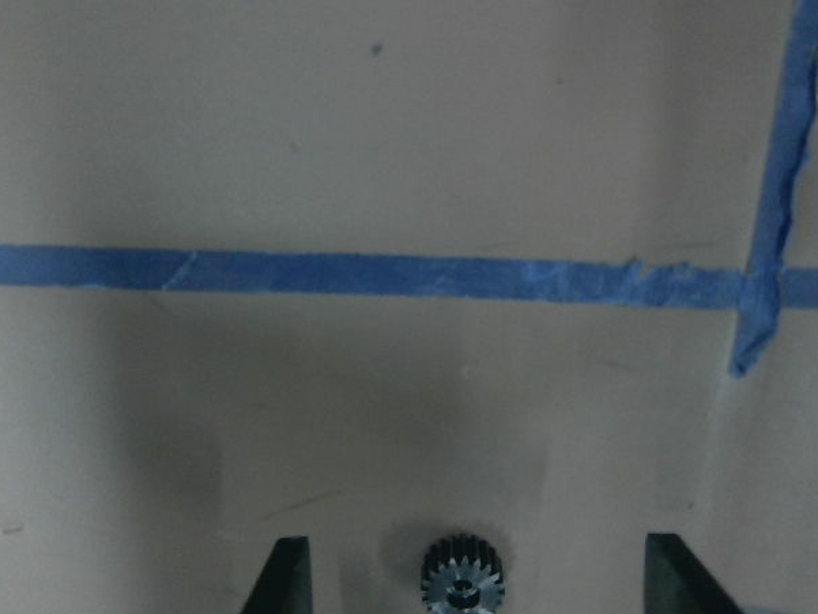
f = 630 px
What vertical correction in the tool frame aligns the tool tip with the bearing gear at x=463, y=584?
Down: 1.1 centimetres
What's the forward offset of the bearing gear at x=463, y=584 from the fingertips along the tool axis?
0.7 centimetres
